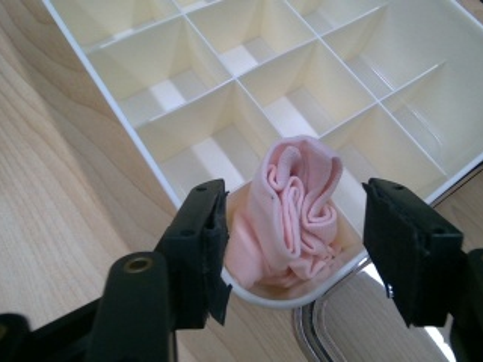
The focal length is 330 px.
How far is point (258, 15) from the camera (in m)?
0.248
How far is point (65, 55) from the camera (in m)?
0.240
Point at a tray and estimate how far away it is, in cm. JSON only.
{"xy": [385, 77], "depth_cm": 26.0}
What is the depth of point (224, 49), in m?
0.252
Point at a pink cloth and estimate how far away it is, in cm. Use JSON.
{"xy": [283, 249], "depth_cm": 14.6}
